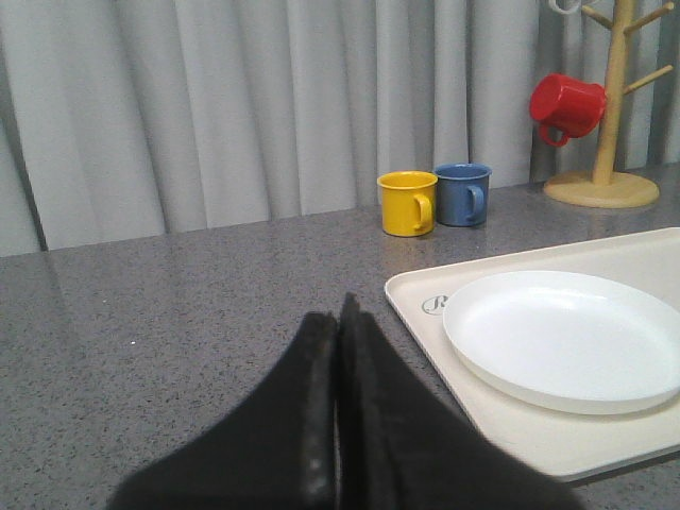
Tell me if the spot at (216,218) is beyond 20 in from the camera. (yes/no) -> yes
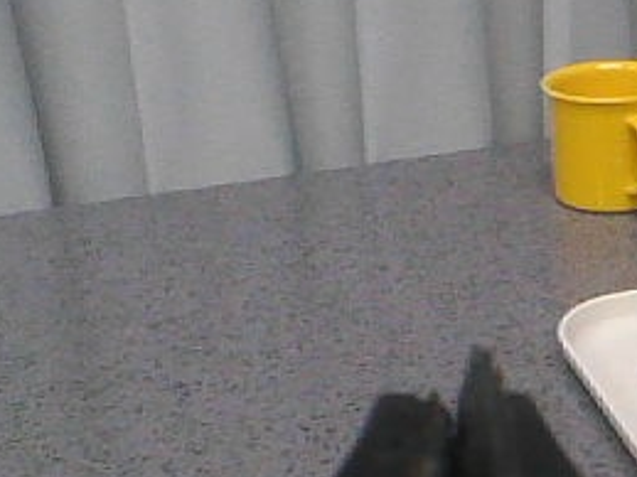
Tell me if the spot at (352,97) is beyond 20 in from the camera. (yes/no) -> yes
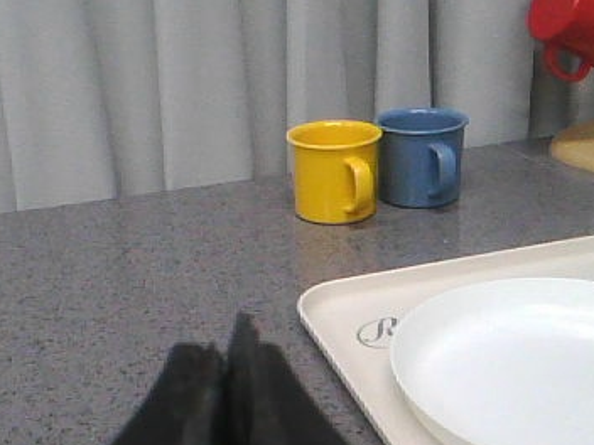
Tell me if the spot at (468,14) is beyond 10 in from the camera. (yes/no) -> yes
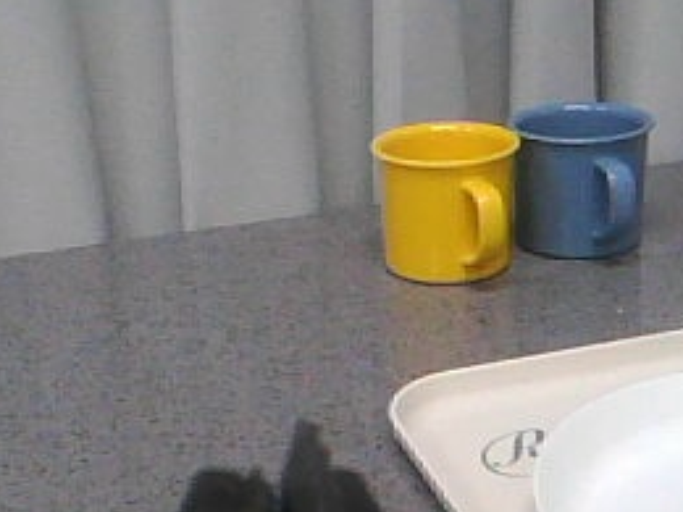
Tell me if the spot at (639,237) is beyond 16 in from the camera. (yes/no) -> yes
